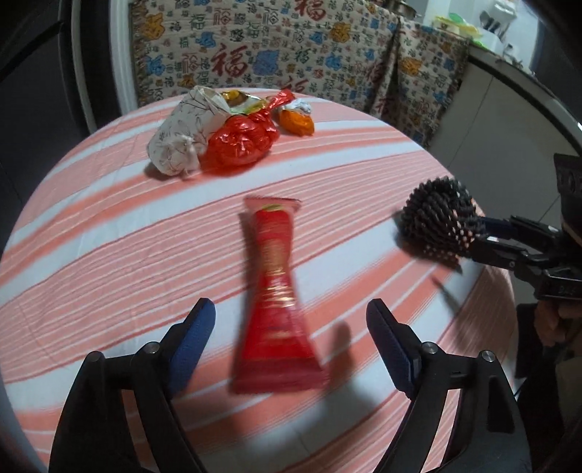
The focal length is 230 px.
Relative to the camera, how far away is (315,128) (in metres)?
0.29

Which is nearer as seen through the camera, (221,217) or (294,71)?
(221,217)

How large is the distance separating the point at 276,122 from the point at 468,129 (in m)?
0.76

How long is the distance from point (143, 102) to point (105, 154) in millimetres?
471

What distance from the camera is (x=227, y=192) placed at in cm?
18.5

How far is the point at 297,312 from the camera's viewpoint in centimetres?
10.6

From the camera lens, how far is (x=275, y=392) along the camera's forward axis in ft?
0.33

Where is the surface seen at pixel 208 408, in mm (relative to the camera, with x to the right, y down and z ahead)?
(-43, 90, 87)

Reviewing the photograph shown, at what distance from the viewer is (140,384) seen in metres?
0.05

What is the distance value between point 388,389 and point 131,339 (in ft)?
0.52

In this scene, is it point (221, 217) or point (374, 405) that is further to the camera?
point (221, 217)

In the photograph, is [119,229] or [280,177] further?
[280,177]

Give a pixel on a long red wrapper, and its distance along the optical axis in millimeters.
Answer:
(277, 298), 107 millimeters

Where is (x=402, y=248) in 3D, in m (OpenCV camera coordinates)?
(0.095, 0.010, 0.176)

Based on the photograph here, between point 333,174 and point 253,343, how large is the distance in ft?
0.59

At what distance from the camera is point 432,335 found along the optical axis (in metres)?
0.13

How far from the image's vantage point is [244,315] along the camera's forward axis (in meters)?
0.12

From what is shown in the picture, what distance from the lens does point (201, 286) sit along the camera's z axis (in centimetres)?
13.1
